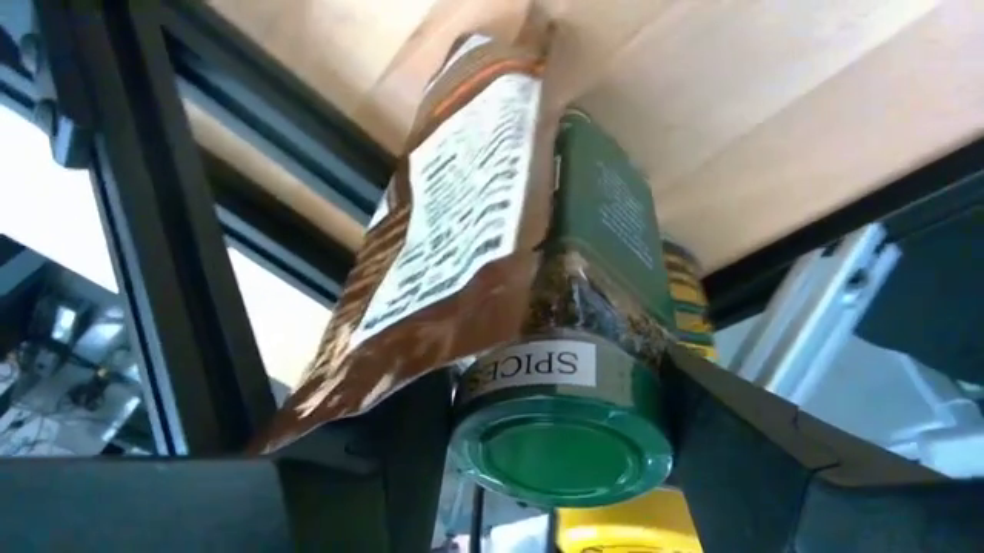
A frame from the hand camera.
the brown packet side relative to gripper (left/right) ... Left.
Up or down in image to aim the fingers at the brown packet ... Up.
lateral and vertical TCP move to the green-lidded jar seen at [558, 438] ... 0.1 cm right, 0.3 cm down.
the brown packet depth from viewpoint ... 8.3 cm.
